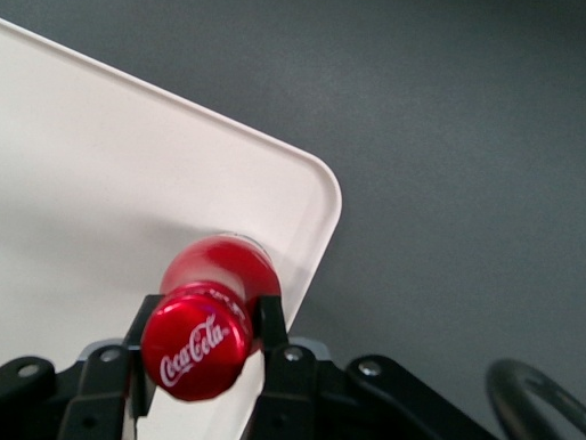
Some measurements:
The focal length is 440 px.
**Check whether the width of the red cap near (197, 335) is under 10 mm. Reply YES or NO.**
NO.

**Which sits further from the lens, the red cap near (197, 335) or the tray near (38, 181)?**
Of the two, the tray near (38, 181) and the red cap near (197, 335), the farther is the tray.

